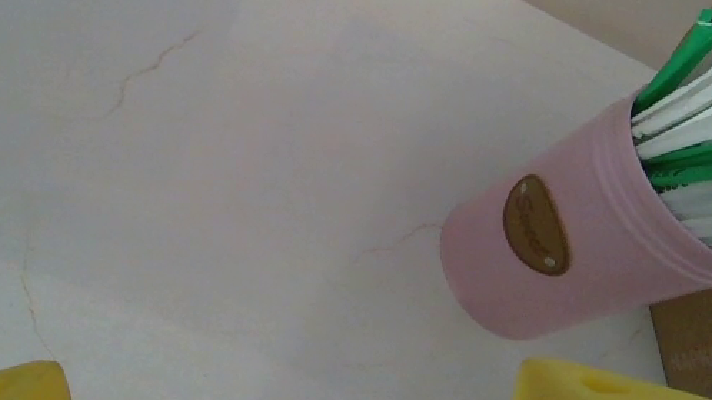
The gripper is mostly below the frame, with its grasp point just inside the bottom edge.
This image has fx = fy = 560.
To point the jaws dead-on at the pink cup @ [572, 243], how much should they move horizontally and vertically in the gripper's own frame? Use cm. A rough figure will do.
Right 15 cm and down 8 cm.
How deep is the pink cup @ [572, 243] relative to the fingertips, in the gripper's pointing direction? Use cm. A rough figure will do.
18 cm.
